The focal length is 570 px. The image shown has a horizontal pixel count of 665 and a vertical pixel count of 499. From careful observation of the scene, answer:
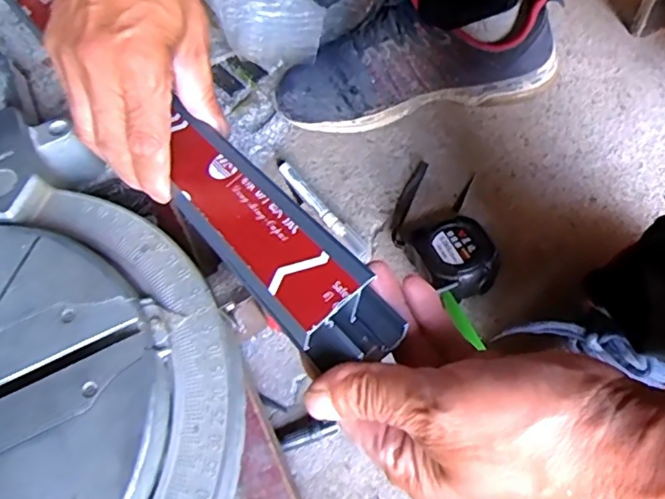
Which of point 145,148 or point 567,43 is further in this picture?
point 567,43

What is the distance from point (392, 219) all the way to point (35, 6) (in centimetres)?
40.9

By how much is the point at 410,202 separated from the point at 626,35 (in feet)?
1.059

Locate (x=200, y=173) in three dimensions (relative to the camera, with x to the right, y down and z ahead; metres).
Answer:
(-0.081, -0.047, 0.350)

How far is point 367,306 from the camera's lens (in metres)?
0.287

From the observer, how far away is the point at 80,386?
14.06 inches

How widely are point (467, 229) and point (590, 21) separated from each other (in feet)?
1.125

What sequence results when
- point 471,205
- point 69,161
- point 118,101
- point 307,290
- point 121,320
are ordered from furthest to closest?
point 471,205 > point 69,161 > point 121,320 > point 118,101 > point 307,290

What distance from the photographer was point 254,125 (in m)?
0.594

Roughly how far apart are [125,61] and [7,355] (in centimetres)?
20.8

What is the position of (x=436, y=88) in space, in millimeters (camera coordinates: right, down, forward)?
(105, -162, 567)

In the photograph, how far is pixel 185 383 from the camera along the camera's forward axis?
1.226 feet

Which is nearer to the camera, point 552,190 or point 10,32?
point 552,190

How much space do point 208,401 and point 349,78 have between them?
0.334 m

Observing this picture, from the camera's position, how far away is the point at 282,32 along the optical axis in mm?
573

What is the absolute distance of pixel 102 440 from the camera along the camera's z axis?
339 mm

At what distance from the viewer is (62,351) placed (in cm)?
37.1

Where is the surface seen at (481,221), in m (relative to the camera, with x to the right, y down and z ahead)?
(0.139, -0.026, 0.526)

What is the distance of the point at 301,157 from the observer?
0.572 meters

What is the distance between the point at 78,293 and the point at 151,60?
6.70 inches

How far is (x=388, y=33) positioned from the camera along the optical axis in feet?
1.742

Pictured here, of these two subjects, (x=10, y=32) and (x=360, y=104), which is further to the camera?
(x=10, y=32)

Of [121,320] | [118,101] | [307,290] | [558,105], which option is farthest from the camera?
[558,105]
